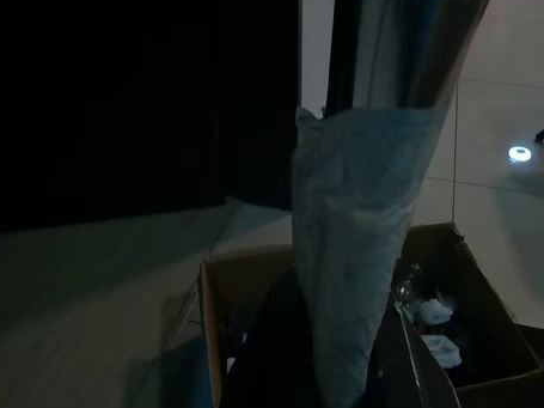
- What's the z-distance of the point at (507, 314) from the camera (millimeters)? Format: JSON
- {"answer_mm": 704}
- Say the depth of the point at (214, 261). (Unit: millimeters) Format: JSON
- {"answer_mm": 813}
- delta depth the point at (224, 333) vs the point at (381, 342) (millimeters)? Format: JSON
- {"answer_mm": 769}
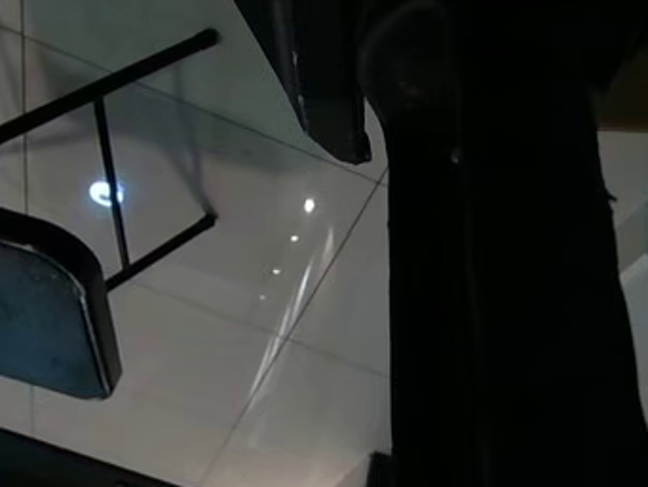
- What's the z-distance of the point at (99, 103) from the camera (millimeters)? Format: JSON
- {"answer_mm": 954}
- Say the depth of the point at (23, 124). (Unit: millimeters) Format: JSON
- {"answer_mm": 868}
